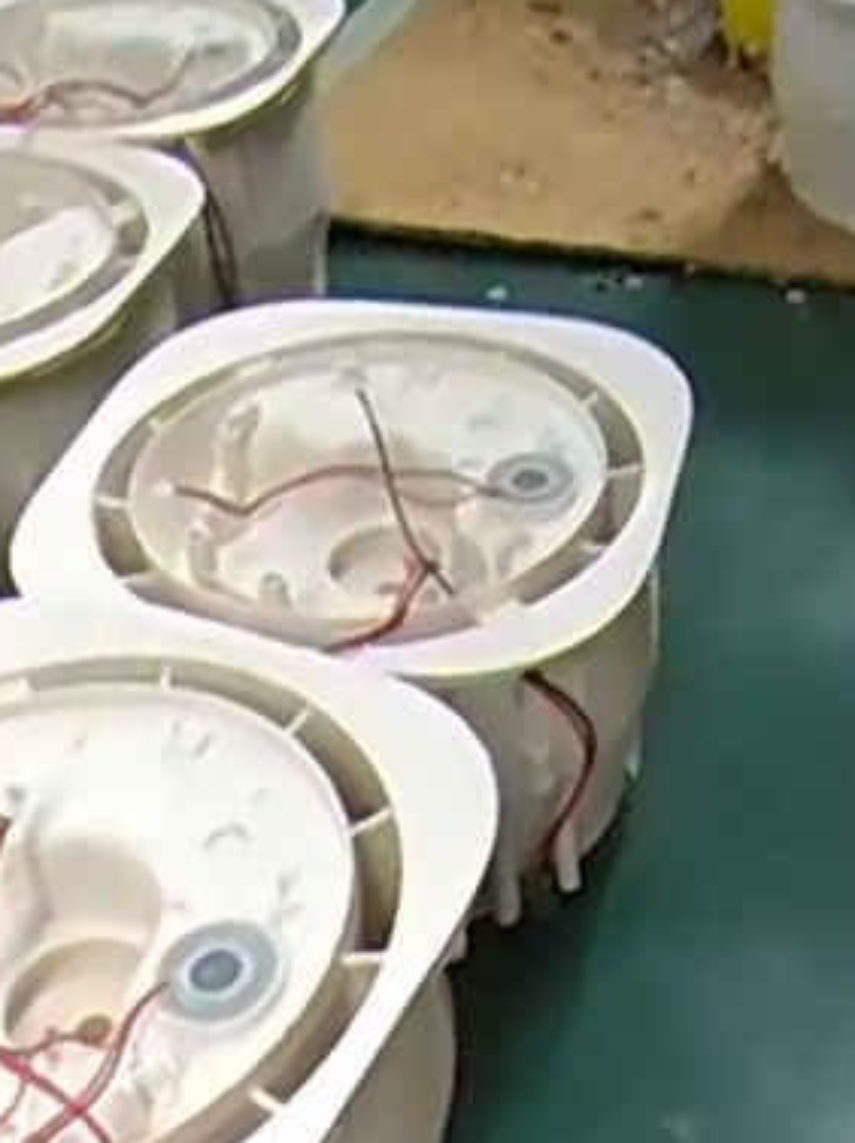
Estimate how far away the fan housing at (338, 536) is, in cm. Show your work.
Opposite edges: (99, 403), (637, 774)
True size ≈ 16.3 cm
Size in the image = √((637 − 99)² + (774 − 403)²) = 654 px
Focal length ≈ 1720 px
Distance from the camera = focal length × true size ÷ size in the image = 1720 × 16.3 ÷ 654 = 42.9 cm
